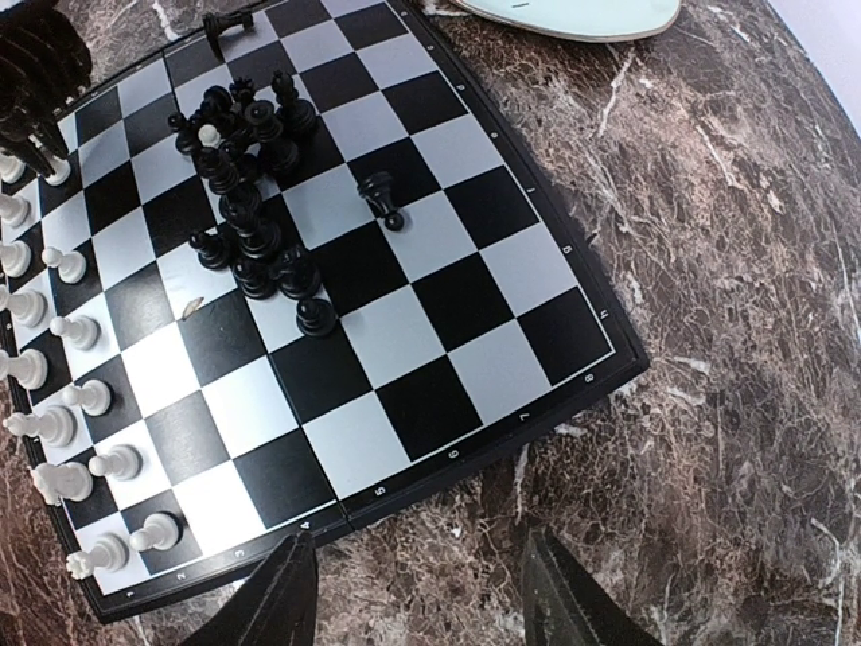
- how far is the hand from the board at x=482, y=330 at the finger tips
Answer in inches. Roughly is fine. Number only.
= 4
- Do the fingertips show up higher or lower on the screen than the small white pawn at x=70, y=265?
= lower
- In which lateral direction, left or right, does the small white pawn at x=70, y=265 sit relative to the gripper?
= left
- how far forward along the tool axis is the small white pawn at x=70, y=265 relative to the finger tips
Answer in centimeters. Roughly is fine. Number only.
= 10
